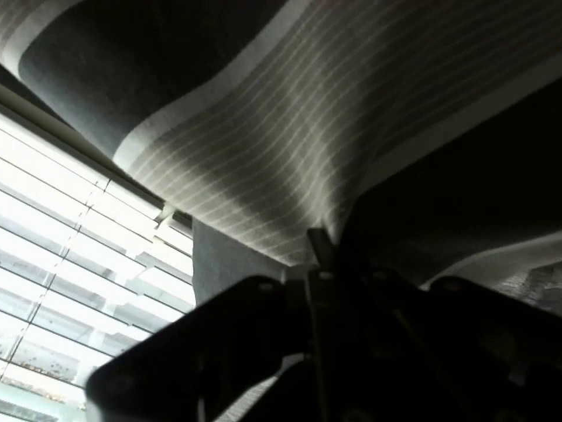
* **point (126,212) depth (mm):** 602
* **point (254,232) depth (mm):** 155
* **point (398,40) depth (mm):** 129
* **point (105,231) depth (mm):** 571
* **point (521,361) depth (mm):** 108
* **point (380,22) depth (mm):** 128
